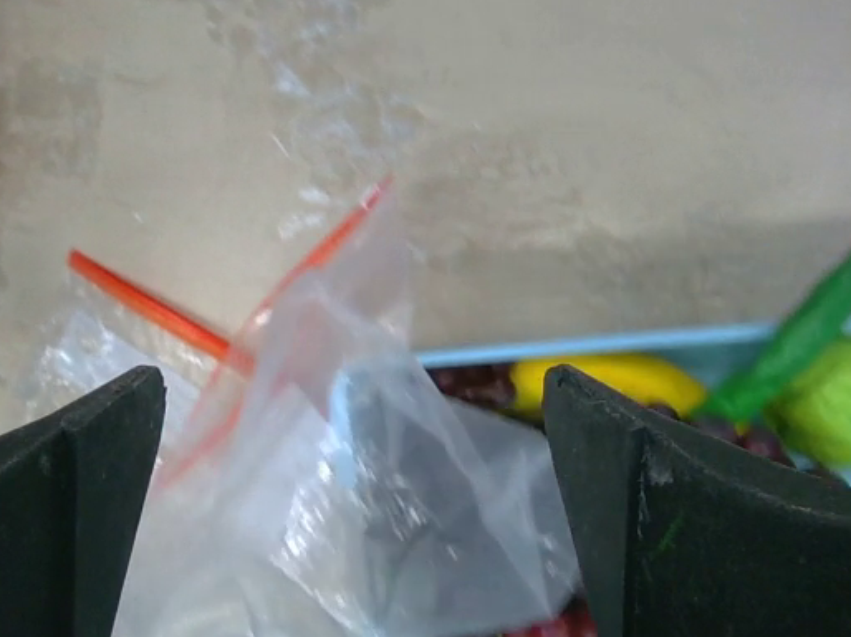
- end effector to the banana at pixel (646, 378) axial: 10 cm.
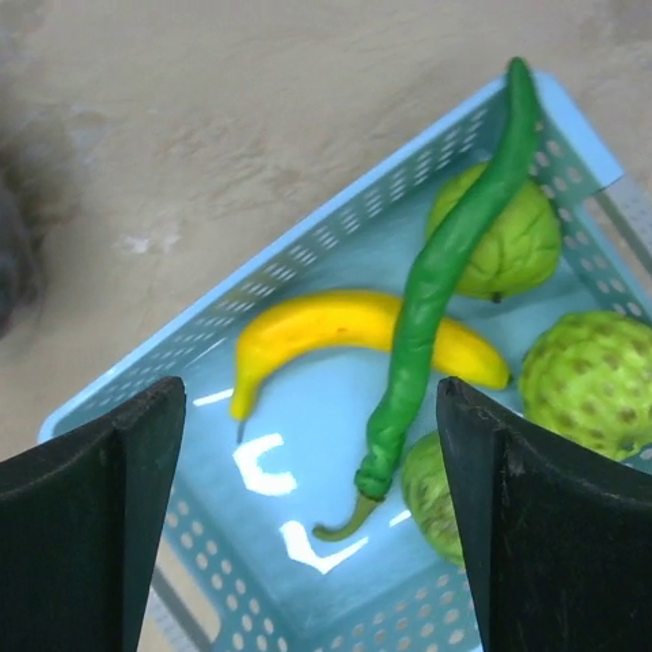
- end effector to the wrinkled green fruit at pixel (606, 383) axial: 5 cm.
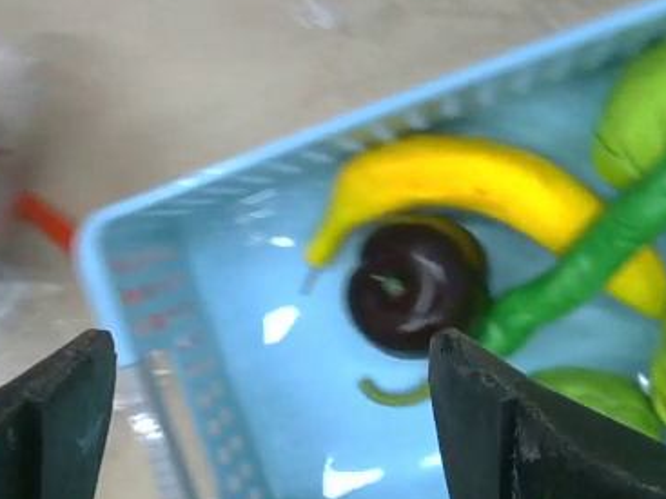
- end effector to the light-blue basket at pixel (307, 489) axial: 6 cm.
